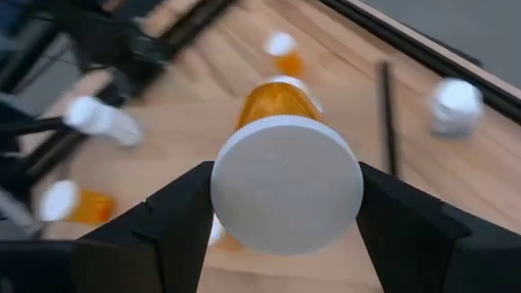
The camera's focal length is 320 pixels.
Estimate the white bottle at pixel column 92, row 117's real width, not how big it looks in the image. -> Around 3.7 centimeters.
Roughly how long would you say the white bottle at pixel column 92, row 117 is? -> Around 9.5 centimeters.
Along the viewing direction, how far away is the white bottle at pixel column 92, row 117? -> Around 37.0 centimeters.
